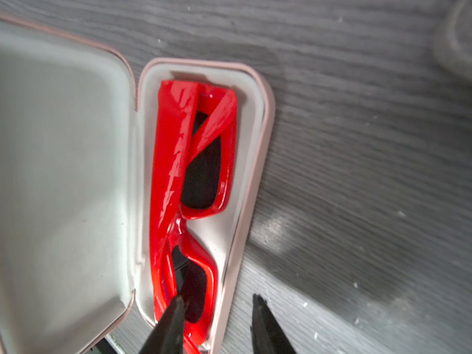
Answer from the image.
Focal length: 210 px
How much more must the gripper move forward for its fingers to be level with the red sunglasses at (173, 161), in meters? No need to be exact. 0.02 meters
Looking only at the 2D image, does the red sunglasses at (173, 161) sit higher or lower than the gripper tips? higher
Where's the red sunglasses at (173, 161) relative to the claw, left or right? left
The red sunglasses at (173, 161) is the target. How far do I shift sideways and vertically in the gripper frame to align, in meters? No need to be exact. 0.02 meters to the left and 0.06 meters up
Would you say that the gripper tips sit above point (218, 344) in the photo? yes
